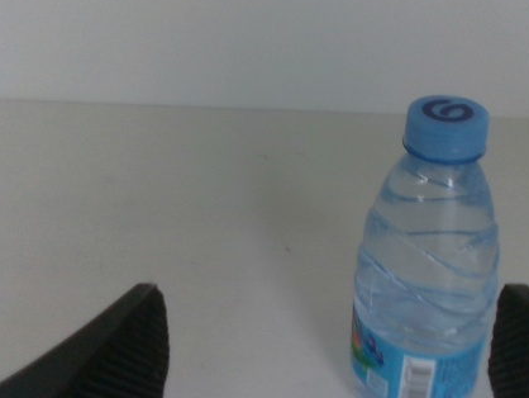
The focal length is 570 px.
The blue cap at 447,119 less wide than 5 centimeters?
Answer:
yes
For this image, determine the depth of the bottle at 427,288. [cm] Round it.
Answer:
around 23 centimeters
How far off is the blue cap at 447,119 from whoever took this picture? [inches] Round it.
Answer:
around 8 inches
